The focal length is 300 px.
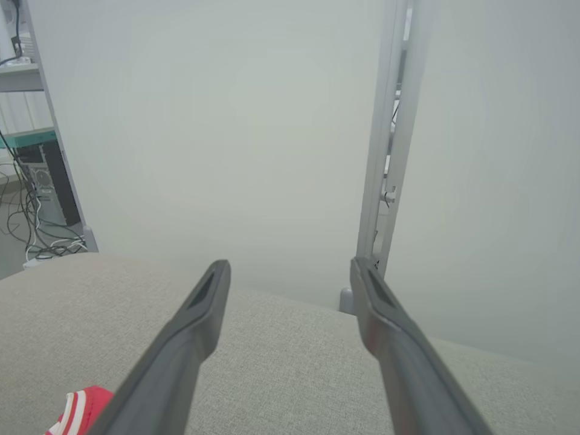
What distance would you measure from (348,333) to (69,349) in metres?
0.353

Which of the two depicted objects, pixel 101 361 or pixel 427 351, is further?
pixel 101 361

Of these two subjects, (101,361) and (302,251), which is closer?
(101,361)

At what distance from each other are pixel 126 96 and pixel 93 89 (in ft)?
0.403

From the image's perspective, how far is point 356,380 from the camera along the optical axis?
32.6cm

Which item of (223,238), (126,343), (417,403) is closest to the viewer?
(417,403)

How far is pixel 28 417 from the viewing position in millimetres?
275

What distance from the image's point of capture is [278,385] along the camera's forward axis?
0.315 metres

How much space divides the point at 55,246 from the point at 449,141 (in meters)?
1.665

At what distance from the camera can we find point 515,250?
54.9 centimetres

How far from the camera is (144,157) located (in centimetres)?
81.4

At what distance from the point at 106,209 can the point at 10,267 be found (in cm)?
67.6

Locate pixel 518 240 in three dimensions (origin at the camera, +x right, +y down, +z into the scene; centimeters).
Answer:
(41.7, 4.2, 54.1)

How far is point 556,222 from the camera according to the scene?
1.663 ft

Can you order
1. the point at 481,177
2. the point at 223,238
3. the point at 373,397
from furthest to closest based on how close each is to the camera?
the point at 223,238
the point at 481,177
the point at 373,397

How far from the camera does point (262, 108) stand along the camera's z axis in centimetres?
63.9

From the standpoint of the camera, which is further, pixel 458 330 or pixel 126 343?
pixel 458 330

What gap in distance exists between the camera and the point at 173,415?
0.201 ft

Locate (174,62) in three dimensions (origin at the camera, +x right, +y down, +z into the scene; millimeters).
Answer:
(-267, -359, 678)

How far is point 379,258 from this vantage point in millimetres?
663

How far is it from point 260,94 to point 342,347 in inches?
20.11

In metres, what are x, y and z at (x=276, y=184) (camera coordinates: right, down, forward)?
(-0.031, -0.077, 0.691)

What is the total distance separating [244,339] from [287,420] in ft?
0.392
